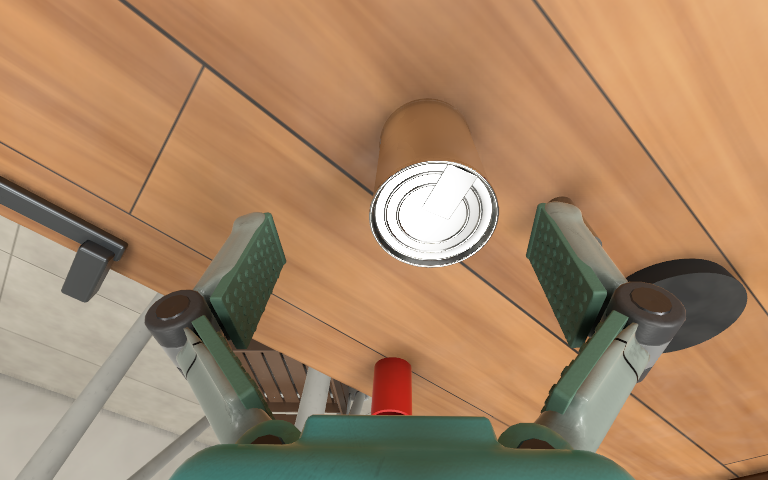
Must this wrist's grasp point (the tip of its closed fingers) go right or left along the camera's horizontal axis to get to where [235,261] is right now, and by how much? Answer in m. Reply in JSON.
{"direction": "left", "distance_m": 0.053}

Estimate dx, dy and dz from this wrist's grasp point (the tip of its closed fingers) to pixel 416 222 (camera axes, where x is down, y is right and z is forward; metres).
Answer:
(-0.005, 0.008, 0.027)

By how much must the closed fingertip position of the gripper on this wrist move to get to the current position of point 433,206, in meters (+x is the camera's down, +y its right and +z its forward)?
(-0.012, 0.015, 0.019)

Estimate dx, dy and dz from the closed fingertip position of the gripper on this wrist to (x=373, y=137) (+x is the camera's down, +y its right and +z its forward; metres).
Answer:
(-0.062, -0.014, 0.087)

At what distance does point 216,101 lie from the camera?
21.4 centimetres

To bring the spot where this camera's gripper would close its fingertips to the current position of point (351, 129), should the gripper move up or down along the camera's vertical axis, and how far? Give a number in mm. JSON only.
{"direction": "up", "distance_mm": 66}

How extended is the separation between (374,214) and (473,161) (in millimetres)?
49

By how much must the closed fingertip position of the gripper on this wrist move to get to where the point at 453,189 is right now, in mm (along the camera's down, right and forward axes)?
(-19, 22, 13)

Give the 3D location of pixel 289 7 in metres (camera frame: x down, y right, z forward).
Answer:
(-0.121, -0.049, 0.183)

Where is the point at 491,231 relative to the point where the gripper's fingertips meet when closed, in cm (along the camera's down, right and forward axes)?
(-0.1, 4.2, 2.3)

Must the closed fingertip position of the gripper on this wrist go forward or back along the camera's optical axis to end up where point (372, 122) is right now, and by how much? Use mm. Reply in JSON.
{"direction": "forward", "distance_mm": 81}

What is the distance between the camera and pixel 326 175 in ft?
0.791

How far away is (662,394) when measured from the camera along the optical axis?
0.385 metres

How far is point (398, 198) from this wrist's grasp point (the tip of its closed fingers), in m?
0.025

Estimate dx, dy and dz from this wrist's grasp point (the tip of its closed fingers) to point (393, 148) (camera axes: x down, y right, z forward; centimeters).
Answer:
(-4.1, -0.2, 3.3)

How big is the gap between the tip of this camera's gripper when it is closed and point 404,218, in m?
0.027

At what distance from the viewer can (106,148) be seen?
236 mm

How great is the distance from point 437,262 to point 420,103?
3.70 inches

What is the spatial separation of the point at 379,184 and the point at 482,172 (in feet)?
0.147

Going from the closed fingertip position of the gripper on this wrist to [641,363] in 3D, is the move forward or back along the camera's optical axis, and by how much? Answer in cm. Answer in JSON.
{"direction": "back", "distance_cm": 5.3}
